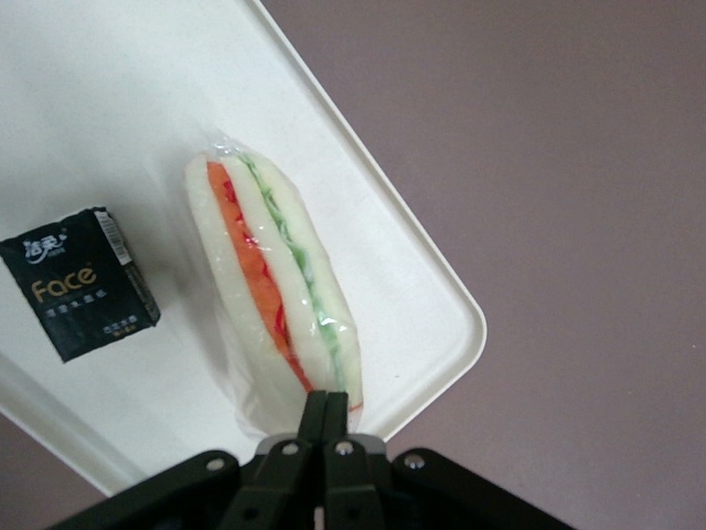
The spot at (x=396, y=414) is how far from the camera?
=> 322 millimeters.
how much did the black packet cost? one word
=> Unknown
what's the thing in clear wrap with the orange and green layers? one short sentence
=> It's a wrapped sandwich, or something made to look like one.
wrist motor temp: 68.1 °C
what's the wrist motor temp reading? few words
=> 68.1 °C
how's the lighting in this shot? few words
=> Somewhat dim, but usable
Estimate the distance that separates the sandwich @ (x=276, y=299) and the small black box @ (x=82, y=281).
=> 121 millimeters.
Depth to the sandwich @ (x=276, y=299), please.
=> 164 millimeters.
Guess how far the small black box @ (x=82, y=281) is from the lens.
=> 215 millimeters.
